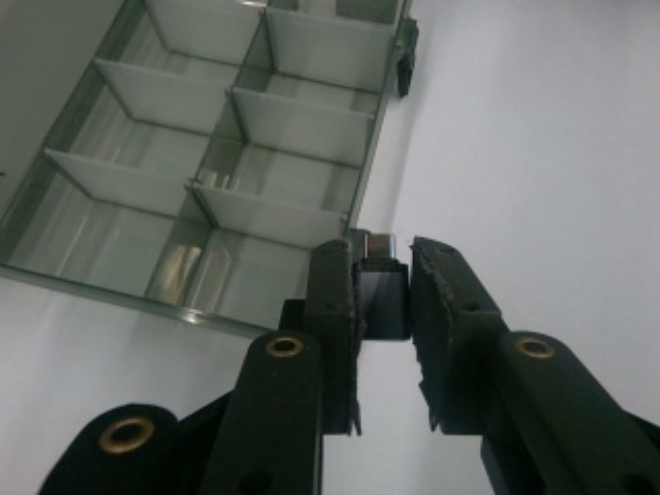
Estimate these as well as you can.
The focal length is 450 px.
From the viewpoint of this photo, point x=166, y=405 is 190 millimetres away.
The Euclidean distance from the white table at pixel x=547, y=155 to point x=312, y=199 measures 126 millimetres.
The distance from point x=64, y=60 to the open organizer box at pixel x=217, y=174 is 126 millimetres.
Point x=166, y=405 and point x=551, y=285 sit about 181 millimetres from each other.
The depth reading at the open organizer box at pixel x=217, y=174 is 204 millimetres.
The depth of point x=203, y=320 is 161 millimetres.
